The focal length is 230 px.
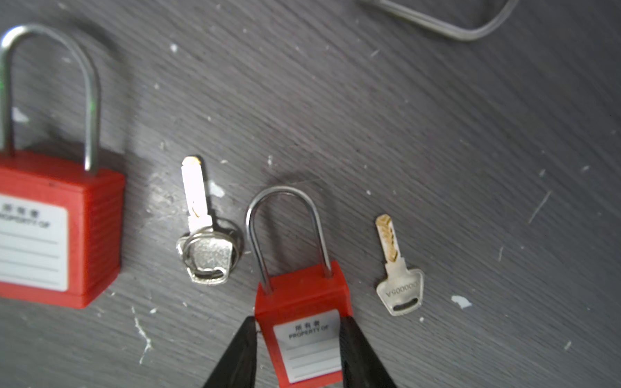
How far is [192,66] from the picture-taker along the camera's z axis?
8.3 cm

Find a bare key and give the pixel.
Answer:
[398,276]

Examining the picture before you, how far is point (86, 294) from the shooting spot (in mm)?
82

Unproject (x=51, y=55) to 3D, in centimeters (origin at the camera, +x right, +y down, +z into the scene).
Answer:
(-9.0, -4.5, 7.7)

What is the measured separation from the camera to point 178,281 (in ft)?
0.343

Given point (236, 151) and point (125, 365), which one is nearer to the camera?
point (236, 151)

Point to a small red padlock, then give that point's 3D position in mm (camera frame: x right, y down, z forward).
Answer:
[308,300], at (-1, 39, 91)

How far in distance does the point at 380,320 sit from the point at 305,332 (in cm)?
5.0

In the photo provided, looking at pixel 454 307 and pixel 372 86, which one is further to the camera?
pixel 454 307

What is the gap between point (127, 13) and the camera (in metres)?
0.077

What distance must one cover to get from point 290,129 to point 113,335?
12.4 cm

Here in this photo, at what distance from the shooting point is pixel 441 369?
0.454ft

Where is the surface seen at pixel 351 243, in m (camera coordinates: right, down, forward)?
(0.019, 0.021, 0.110)

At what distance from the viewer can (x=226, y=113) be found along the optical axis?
89 millimetres

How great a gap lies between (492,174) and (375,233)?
5.8 centimetres

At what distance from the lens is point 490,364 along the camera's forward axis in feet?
0.466

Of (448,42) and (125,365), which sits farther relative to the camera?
(125,365)

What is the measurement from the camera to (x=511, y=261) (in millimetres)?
123

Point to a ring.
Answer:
[202, 239]

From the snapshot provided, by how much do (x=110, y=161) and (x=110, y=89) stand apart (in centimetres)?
2.5
